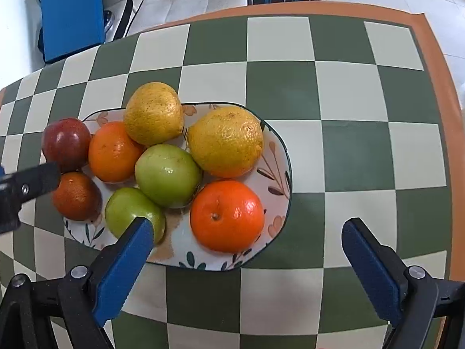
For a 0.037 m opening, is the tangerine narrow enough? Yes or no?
no
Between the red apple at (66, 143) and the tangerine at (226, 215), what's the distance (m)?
about 0.178 m
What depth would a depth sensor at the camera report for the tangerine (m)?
about 0.180 m
